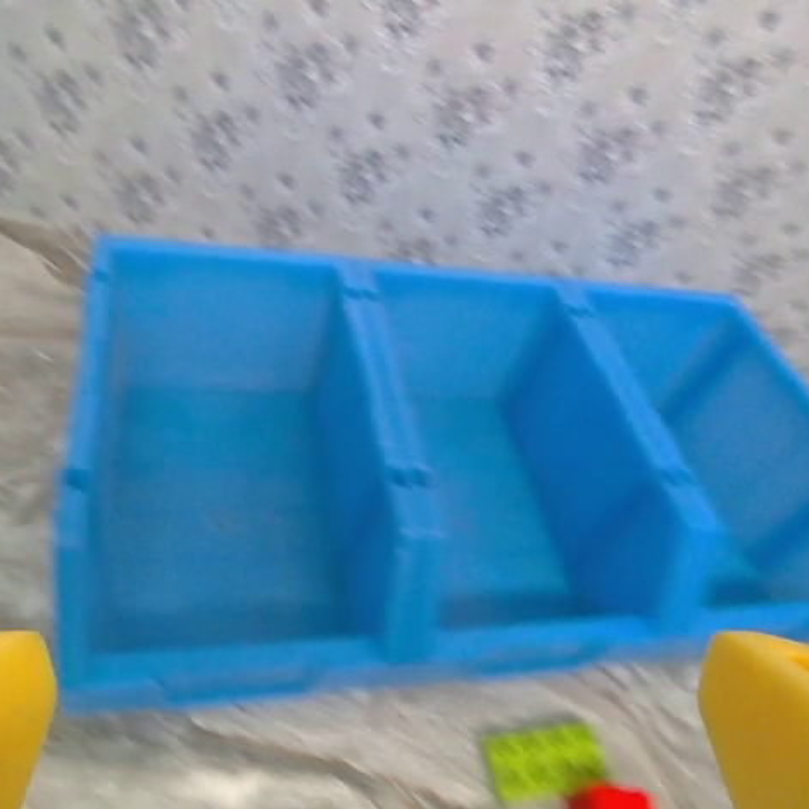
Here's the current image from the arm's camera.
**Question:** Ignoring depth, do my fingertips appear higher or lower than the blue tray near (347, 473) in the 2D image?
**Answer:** lower

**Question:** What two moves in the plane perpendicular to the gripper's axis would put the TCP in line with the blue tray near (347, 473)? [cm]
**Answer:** left by 1.4 centimeters, down by 12.2 centimeters

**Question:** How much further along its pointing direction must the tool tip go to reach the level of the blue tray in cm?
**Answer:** 26.0 centimeters

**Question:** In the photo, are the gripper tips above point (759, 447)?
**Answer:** no

